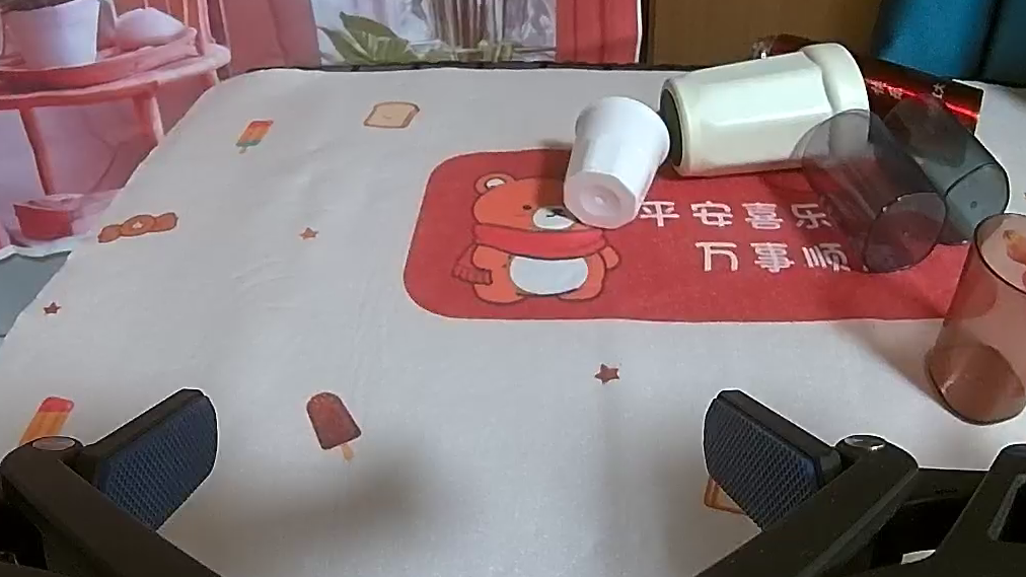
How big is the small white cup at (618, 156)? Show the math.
Actual size ~ 8.3 cm
Opposite edges: (604, 227), (630, 98)
Size in pixels = sqrt((630 - 604)**2 + (227 - 98)**2) = 132 px
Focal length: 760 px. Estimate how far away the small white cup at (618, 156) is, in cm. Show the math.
Depth = focal length * actual size / size in pixels = 760 * 8.3 / 132 = 47.8 cm
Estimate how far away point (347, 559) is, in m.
0.291
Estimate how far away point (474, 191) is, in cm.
50.7
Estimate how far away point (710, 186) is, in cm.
49.4
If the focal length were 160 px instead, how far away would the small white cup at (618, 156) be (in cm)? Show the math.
Depth = focal length * actual size / size in pixels = 160 * 8.3 / 132 = 10.1 cm
